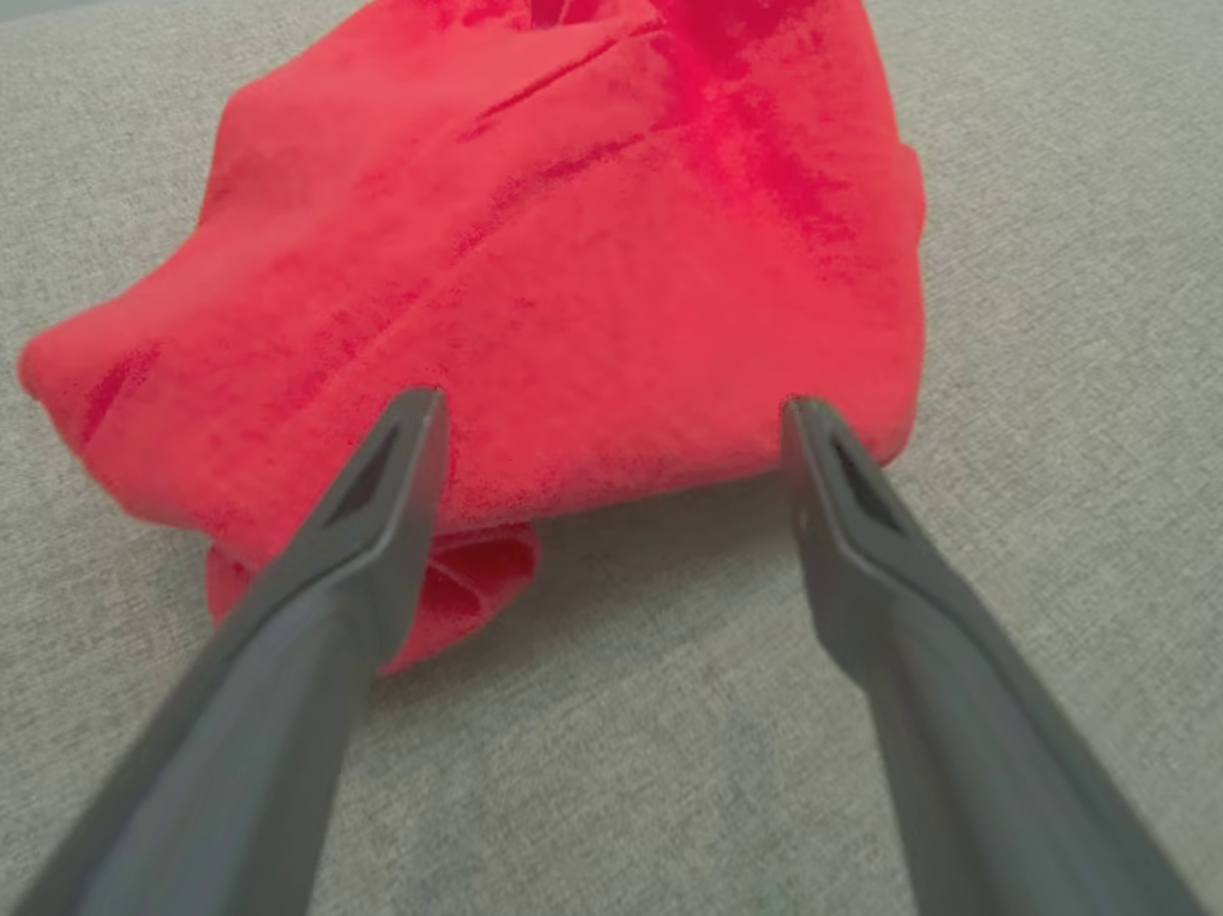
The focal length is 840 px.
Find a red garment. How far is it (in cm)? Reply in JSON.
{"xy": [560, 209], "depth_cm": 14.2}
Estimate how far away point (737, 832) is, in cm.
14.0
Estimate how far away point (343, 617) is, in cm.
7.5
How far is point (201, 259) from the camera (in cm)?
13.7
